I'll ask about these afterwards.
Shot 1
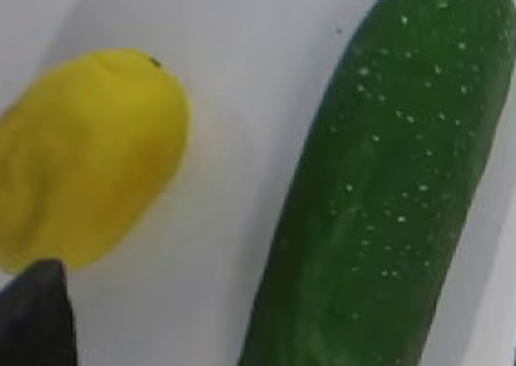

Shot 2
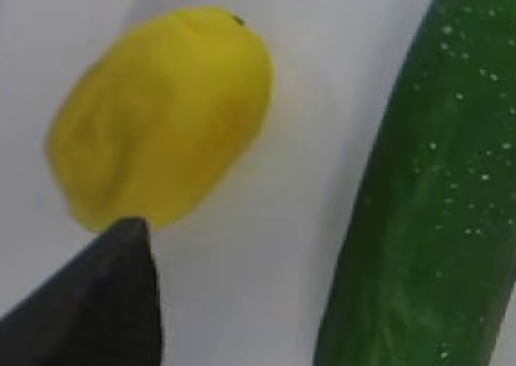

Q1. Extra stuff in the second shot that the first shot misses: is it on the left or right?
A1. Left.

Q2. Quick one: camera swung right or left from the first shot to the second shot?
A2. Left.

